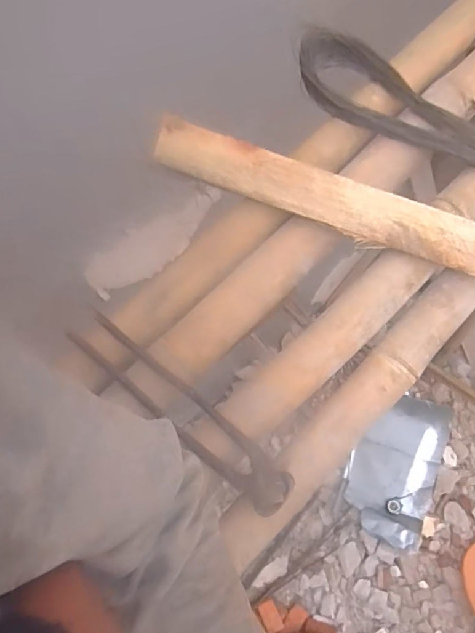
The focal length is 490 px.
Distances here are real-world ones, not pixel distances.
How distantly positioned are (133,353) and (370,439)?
183.3 cm

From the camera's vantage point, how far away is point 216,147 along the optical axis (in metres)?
0.570

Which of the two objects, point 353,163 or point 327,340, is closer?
point 327,340

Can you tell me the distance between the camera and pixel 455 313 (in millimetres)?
524

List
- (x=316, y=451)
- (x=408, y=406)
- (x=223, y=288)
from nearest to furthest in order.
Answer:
(x=316, y=451) < (x=223, y=288) < (x=408, y=406)

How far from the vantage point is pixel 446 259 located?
19.61 inches

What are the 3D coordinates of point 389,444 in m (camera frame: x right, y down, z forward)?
(0.711, 0.602, 2.134)

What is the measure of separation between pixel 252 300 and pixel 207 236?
10.0 cm

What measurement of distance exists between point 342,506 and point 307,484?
5.951ft

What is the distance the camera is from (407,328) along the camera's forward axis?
1.742 feet

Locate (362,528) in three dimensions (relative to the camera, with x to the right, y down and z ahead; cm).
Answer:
(57.2, 96.8, 207.4)

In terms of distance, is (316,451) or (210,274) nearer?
(316,451)

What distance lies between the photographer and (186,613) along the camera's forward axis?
0.280m

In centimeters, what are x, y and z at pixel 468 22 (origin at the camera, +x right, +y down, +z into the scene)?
(28.4, -35.2, 59.0)

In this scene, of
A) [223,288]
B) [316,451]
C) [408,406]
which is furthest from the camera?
[408,406]

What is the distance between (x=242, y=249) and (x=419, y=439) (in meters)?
1.857

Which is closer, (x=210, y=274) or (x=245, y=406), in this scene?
(x=245, y=406)

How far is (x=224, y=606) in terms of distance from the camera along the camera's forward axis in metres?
0.284

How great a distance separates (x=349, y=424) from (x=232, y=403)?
0.131m

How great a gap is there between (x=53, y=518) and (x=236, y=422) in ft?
1.061

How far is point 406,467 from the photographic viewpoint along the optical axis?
6.845 feet

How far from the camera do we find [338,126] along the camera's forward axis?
1.970 feet

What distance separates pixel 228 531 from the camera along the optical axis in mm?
488
